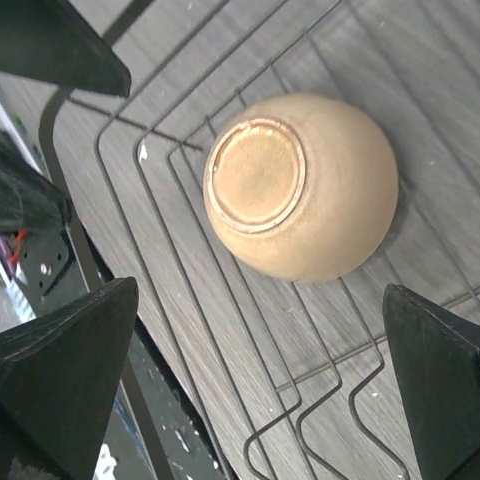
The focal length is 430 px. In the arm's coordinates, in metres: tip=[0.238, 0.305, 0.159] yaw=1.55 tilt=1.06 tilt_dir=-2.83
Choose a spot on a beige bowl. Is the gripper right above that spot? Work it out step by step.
Beige bowl: at (302, 172)
Where the gripper would land: (374, 286)
Gap right in the picture: about -0.008 m
Gap up in the picture: about 0.055 m
Picture right, in the arm's axes = (cos(yaw), sin(yaw)) = (cos(1.55), sin(1.55)) = (0.021, 1.000)
Picture up, in the arm's axes = (-sin(yaw), cos(yaw)) = (-1.000, 0.021)
Move = gap right * picture right + gap up * picture up = -0.008 * (0.021, 1.000) + 0.055 * (-1.000, 0.021) = (-0.055, -0.007) m
Goal = tip + move = (0.238, 0.305) + (-0.055, -0.007) = (0.183, 0.298) m
Length of the move = sqrt((-0.055)^2 + (-0.007)^2) = 0.055 m
Lined up (within 0.02 m)? 0.055 >= 0.02, so no
